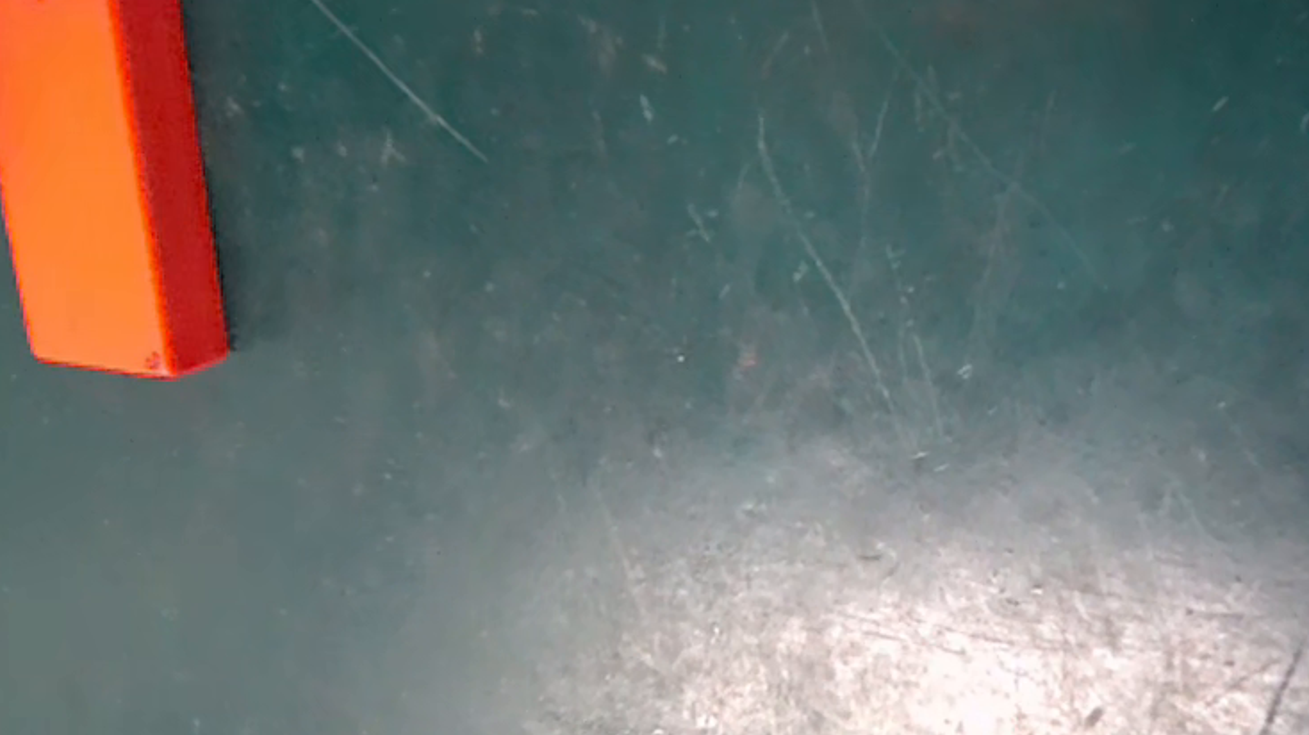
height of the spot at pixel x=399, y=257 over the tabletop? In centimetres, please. 0.0
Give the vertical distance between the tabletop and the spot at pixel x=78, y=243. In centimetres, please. 1.5
